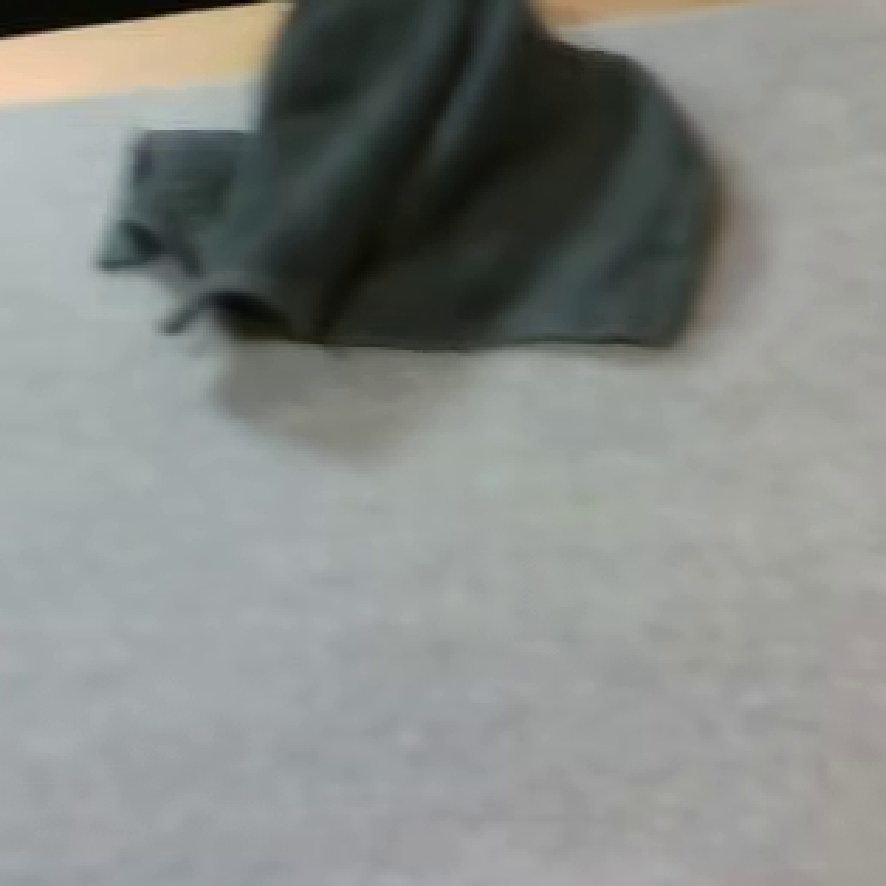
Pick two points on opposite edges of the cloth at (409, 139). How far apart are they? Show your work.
True size ≈ 21.4 cm
Endpoints: (139, 139), (692, 139)
Apparent size = 692 − 139 = 553 px
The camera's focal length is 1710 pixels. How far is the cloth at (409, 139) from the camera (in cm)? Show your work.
Depth = focal length × true size / apparent size = 1710 × 21.4 / 553 = 66.2 cm
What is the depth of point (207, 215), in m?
0.656
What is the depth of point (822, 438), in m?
0.531
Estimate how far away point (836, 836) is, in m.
0.439
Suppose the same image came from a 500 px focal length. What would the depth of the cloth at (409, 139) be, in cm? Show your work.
Depth = focal length × true size / apparent size = 500 × 21.4 / 553 = 19.3 cm
